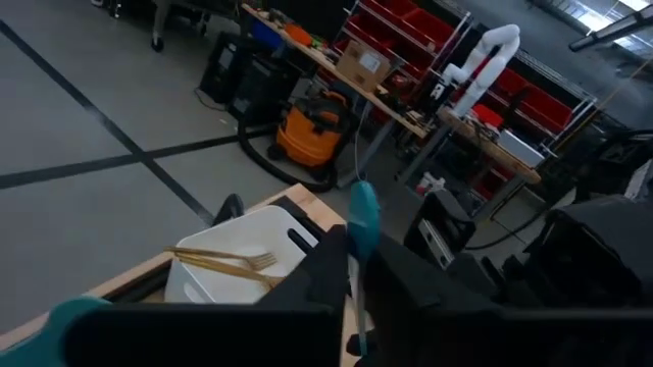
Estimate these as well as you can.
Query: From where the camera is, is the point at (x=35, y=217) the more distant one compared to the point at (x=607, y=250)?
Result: yep
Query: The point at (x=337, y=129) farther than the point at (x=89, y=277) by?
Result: around 1.356 m
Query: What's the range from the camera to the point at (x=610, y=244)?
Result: around 0.139 m
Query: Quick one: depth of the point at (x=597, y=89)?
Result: around 3.688 m
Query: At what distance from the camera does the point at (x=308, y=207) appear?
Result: around 0.691 m
